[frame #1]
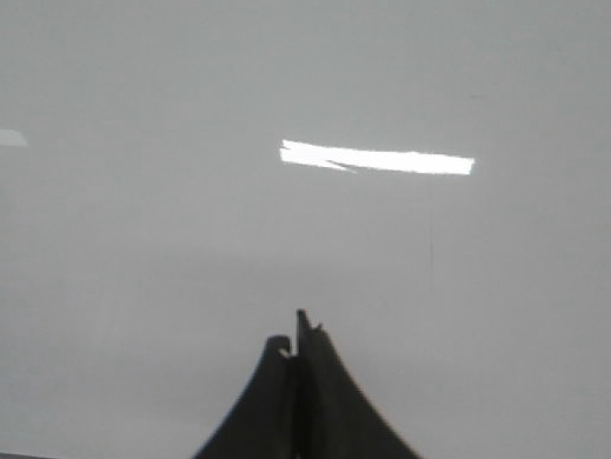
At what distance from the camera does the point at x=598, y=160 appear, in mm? It's about 341 mm away.
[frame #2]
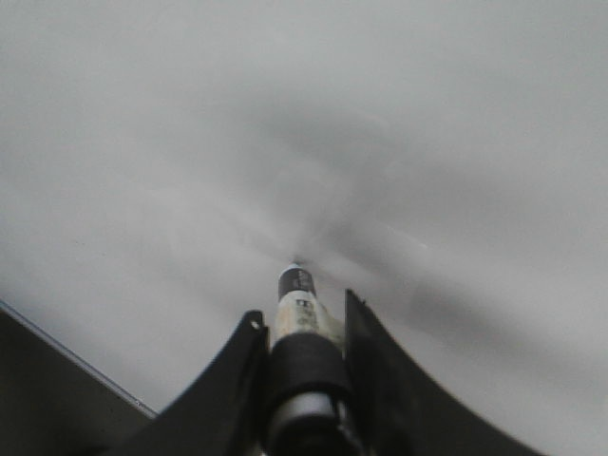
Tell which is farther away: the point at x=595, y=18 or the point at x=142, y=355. The point at x=142, y=355 lies farther out.
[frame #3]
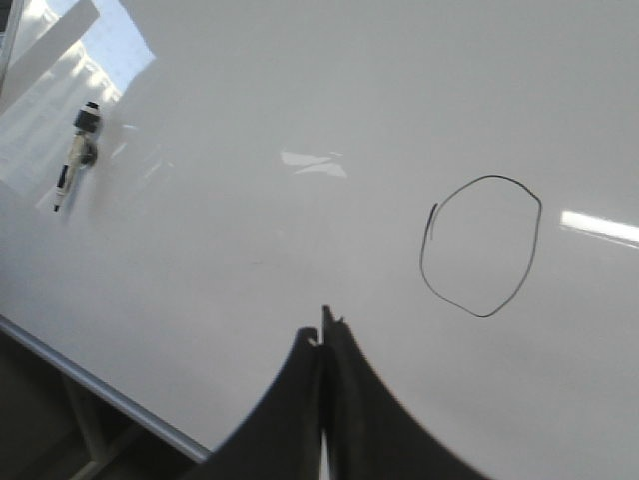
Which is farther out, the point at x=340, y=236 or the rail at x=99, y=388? The rail at x=99, y=388 is deeper.
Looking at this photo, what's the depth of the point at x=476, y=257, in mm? 387 mm.
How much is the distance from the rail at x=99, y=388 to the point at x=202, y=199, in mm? It comes to 258 mm.
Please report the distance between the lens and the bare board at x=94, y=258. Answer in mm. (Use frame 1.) It's 355 mm away.
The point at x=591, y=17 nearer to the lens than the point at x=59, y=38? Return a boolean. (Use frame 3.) True
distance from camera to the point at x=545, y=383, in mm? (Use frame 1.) Approximately 337 mm.
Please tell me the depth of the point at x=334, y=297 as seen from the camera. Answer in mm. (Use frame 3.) Around 439 mm.
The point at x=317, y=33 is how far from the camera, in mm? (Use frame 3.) 476 mm.
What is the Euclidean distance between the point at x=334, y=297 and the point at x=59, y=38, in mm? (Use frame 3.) About 519 mm apart.
